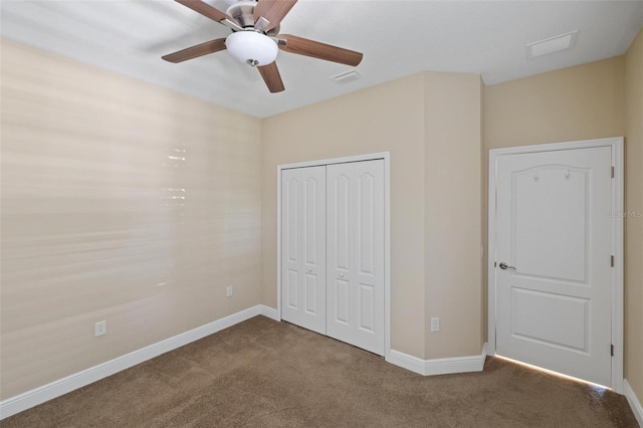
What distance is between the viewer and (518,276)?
8.90 feet

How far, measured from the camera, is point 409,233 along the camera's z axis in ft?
8.84

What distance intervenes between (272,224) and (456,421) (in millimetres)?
2767

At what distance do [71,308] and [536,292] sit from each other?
13.2 ft

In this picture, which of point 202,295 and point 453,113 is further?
point 202,295

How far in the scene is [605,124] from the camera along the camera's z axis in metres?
2.36

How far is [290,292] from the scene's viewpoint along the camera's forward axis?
12.0ft

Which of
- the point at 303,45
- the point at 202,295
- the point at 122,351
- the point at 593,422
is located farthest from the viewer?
the point at 202,295

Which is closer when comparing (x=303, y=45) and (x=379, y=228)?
(x=303, y=45)

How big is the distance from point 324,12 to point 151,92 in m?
2.00

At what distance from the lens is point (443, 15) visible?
1.83 m

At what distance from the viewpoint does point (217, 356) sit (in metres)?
2.88

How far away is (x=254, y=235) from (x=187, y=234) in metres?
0.93

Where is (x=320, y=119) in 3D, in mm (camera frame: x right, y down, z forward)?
(-6, -1095, 3336)

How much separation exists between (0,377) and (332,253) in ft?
9.13

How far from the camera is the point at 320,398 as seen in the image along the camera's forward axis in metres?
2.26

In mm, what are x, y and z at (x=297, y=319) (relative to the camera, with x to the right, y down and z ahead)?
(-292, 1310, 3576)

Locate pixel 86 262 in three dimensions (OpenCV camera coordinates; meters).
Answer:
(-1.98, 0.41, 2.44)

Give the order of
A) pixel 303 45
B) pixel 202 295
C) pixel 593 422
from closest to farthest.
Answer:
1. pixel 303 45
2. pixel 593 422
3. pixel 202 295

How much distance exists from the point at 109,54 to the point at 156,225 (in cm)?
151

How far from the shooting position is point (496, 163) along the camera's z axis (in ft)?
9.19

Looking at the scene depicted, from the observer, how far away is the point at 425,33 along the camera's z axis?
6.63 ft

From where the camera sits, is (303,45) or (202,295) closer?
(303,45)
